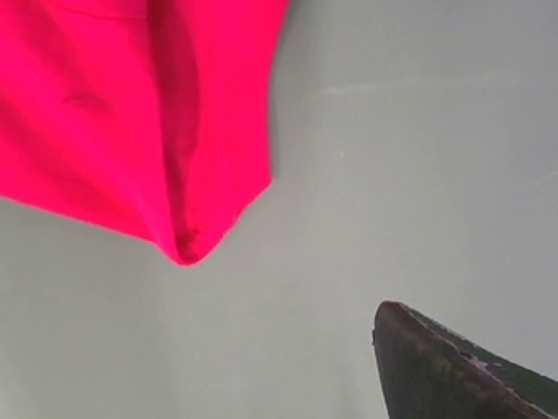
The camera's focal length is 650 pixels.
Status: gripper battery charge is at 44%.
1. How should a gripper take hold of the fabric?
It should pinch a raised fold of the fabric gently and lift slowly.
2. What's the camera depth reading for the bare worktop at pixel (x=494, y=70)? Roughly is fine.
Measured from the camera, the bare worktop at pixel (x=494, y=70) is 239 mm away.
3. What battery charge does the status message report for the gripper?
44%
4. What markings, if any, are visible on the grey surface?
The grey surface bears a faint, pale streak towards the upper right.
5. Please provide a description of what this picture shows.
The picture shows a bright pinkish-red piece of fabric lying at the upper left of a plain grey surface, with a dark, worn-looking object reaching in from the lower right corner.
